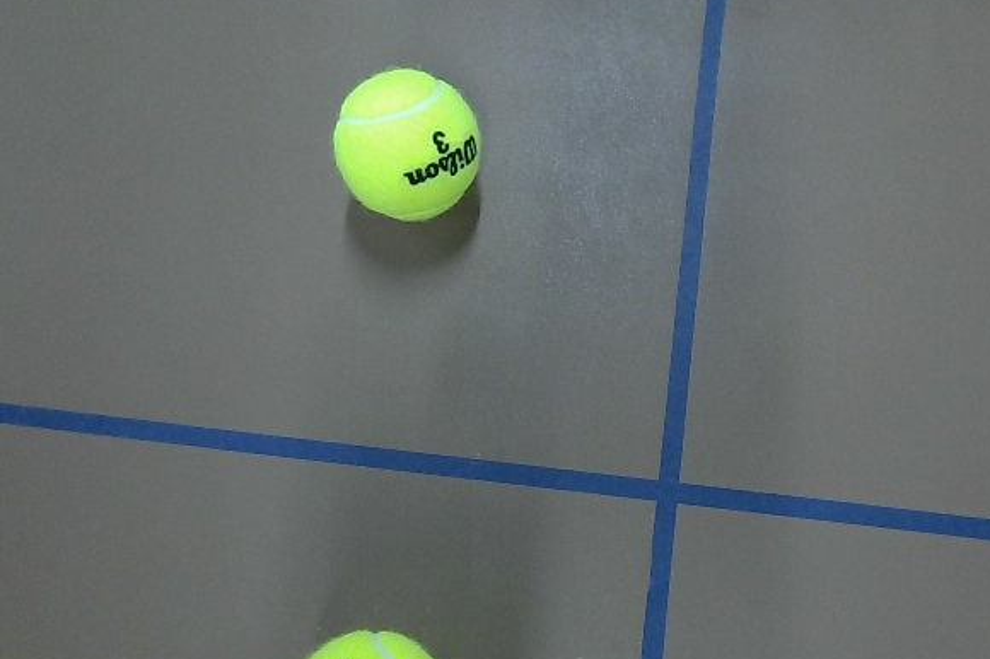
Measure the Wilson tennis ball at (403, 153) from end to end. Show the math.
Actual size: about 6.7 cm
Edges: (384, 214), (430, 75)
Apparent size = sqrt((430 - 384)^2 + (214 - 75)^2) = 146 px
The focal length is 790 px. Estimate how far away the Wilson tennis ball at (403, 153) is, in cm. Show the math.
Distance = focal length * actual size / apparent size = 790 * 6.7 / 146 = 36.3 cm
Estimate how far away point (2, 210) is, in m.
0.417
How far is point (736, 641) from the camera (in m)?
0.371
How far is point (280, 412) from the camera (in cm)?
39.5
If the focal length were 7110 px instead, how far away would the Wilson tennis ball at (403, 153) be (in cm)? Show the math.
Distance = focal length * actual size / apparent size = 7110 * 6.7 / 146 = 326.3 cm
